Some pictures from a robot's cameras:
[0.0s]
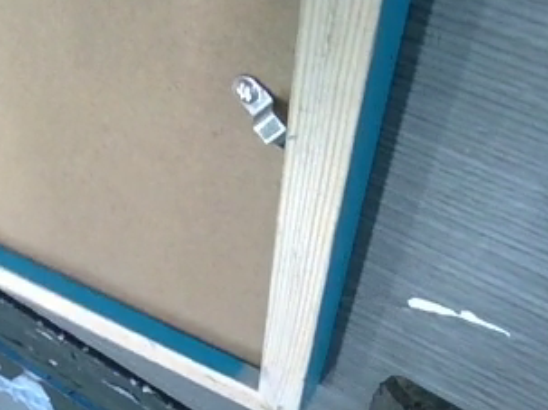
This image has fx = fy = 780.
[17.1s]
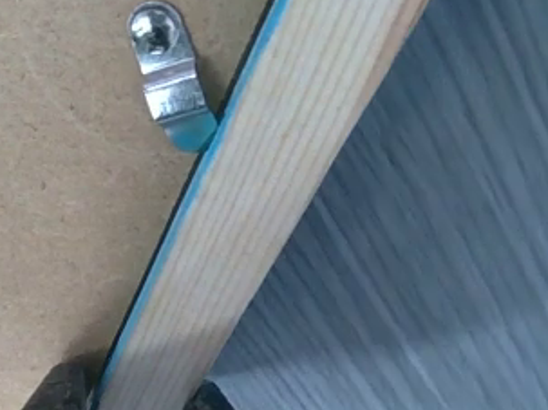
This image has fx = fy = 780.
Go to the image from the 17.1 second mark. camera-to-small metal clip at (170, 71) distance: 0.115 meters
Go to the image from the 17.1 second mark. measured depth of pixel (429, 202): 0.131 meters
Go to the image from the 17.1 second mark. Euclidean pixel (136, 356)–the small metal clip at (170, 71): 0.050 meters
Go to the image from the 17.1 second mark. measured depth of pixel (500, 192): 0.129 meters
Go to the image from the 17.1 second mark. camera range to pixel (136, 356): 0.133 meters
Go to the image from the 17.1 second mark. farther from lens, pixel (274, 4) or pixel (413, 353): pixel (413, 353)
